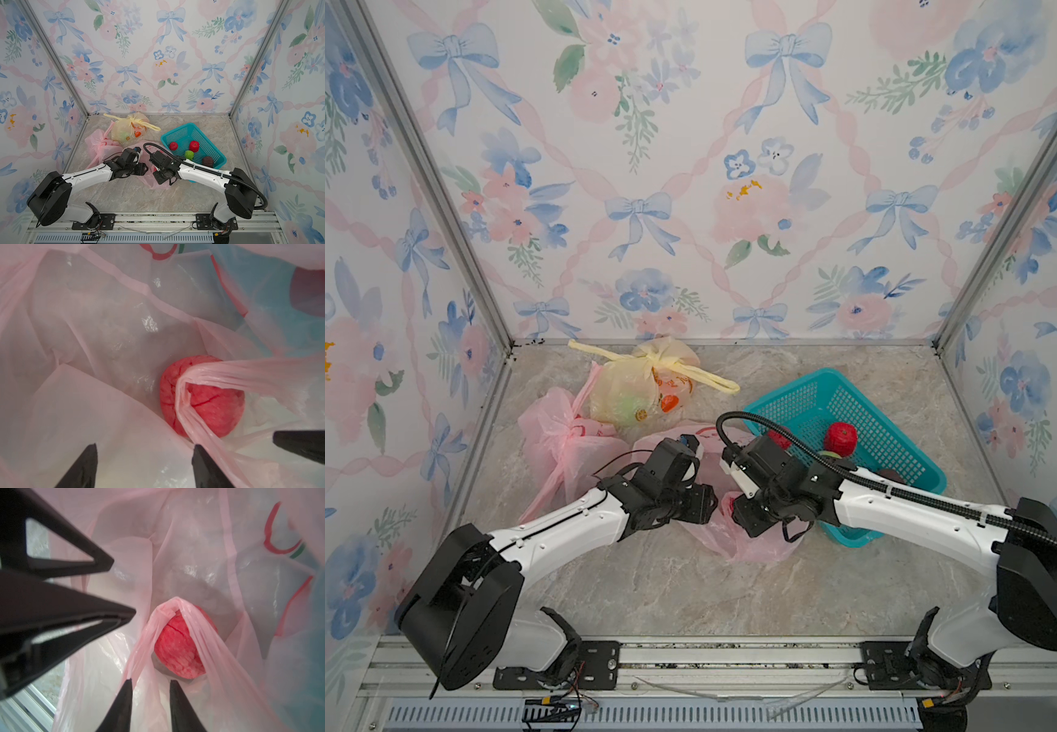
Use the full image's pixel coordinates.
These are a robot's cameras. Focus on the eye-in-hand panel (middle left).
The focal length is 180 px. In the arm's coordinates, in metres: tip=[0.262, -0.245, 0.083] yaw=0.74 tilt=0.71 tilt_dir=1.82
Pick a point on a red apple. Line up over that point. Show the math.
Red apple: at (212, 408)
Where the gripper would land: (116, 422)
Error right in the image ≈ 0.059 m
Error up in the image ≈ 0.015 m
Image right, in the arm's axes = (cos(yaw), sin(yaw)) = (cos(0.74), sin(0.74)) = (0.738, 0.674)
Image up, in the arm's axes = (-sin(yaw), cos(yaw)) = (-0.674, 0.738)
Move = error right · image right + error up · image up = 0.059 · (0.738, 0.674) + 0.015 · (-0.674, 0.738) = (0.033, 0.051) m
Target = tip + move = (0.262, -0.245) + (0.033, 0.051) = (0.295, -0.194) m
Length of the move = √(0.033² + 0.051²) = 0.061 m
Lined up before moving (within 0.02 m)? 0.061 ≥ 0.02, so no
